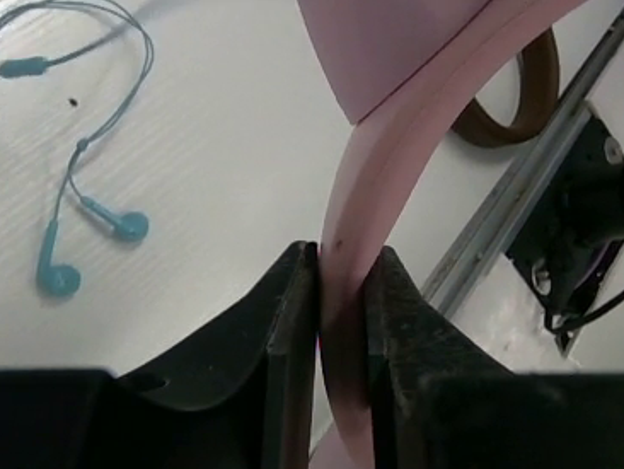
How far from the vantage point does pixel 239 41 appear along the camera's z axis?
40.6 centimetres

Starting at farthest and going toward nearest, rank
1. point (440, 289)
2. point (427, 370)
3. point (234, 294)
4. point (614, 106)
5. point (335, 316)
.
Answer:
1. point (614, 106)
2. point (440, 289)
3. point (234, 294)
4. point (335, 316)
5. point (427, 370)

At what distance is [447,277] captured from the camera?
1.559ft

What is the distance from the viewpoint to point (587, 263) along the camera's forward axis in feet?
1.852

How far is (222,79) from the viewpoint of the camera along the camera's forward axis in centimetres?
39.6

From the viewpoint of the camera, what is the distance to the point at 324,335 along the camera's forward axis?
12.7 cm

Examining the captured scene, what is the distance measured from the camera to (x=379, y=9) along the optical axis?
0.108 metres

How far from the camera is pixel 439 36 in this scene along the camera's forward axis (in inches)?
4.13

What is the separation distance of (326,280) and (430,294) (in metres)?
0.351

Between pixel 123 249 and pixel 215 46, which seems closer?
pixel 123 249

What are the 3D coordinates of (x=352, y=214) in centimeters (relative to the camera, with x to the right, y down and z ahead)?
(0.7, -0.4, 11.8)

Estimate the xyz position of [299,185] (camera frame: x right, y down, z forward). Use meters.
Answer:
(-0.007, -0.031, 0.417)

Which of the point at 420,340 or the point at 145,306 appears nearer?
the point at 420,340

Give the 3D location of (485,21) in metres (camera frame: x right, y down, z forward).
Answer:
(0.027, -0.034, 0.102)

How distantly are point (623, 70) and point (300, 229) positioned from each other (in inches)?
17.01

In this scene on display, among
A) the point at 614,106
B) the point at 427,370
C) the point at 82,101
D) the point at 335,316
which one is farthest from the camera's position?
the point at 614,106

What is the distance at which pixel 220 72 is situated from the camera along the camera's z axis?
0.396 meters

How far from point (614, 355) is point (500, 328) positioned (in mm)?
151

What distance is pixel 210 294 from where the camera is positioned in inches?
14.77

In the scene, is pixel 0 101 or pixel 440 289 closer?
pixel 0 101

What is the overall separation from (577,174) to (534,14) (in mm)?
487

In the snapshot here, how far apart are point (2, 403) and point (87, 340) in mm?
318

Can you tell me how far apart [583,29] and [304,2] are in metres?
0.601
